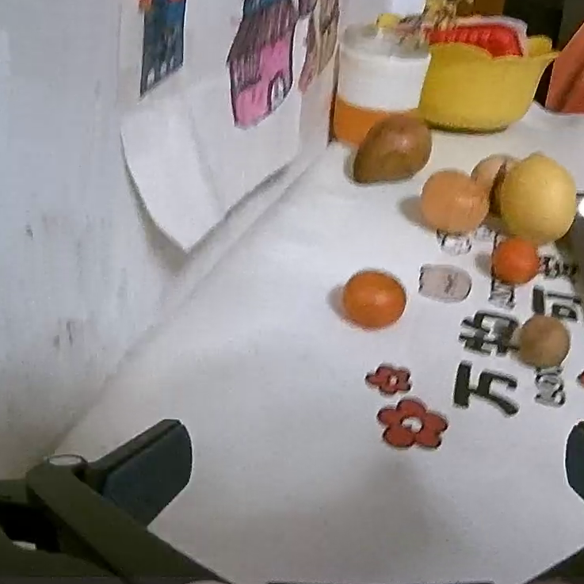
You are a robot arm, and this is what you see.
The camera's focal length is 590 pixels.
For my lab report, what is the width of the small tan round fruit located at 542,340? No need to be exact. Spell it out.
Twenty-seven millimetres
Would you mind estimating how wide the orange located at 375,300 is? No need to be exact. Spell it out.
Thirty-three millimetres
As seen in the photo, which lies farther from the camera: the white cloth located at 295,494 or the small tan round fruit located at 542,340?
The small tan round fruit
Which of the yellow pear-like fruit located at 538,189 and the orange located at 375,300 is at the greater distance from the camera?
The yellow pear-like fruit
